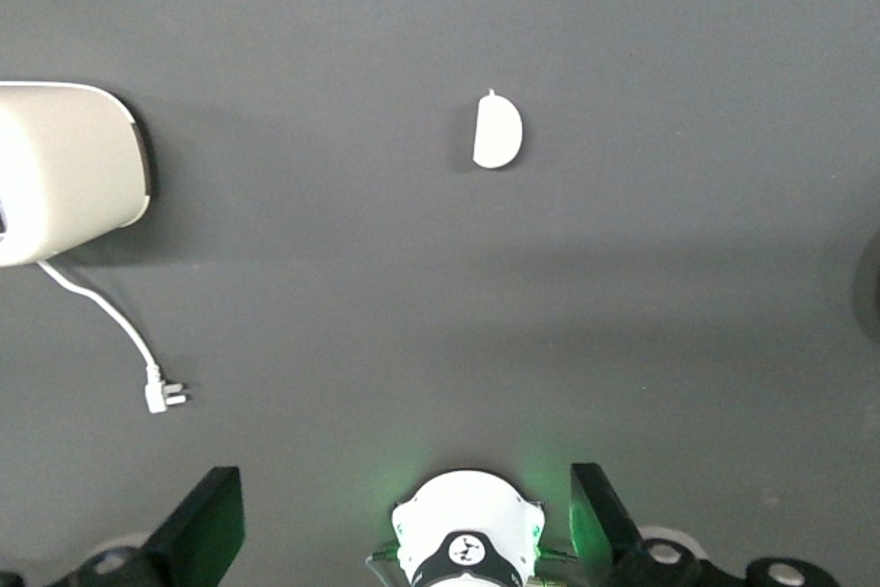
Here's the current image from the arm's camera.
Query: quick one: does the white toaster move right or left to get to the small off-white bun?
[a] right
[b] left
Result: a
Query: Would 0.2 metres of travel straight ahead put the fingertips further forward than the small off-white bun?
[a] No
[b] Yes
Result: a
Query: If the gripper has to get closer to the small off-white bun, which way should it move vertically in the image, down or up?
[a] down
[b] up
Result: b
